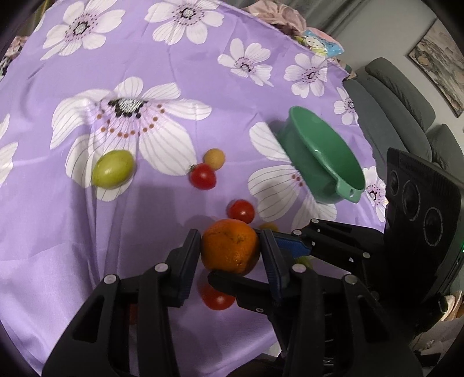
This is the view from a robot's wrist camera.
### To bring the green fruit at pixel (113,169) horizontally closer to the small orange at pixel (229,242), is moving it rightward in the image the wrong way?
no

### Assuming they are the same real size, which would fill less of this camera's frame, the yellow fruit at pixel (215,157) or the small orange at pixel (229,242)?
the yellow fruit

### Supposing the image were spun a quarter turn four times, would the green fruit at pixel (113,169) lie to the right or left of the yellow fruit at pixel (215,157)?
left

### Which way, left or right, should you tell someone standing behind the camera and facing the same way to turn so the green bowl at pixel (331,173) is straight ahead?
right

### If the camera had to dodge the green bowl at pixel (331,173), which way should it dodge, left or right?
left

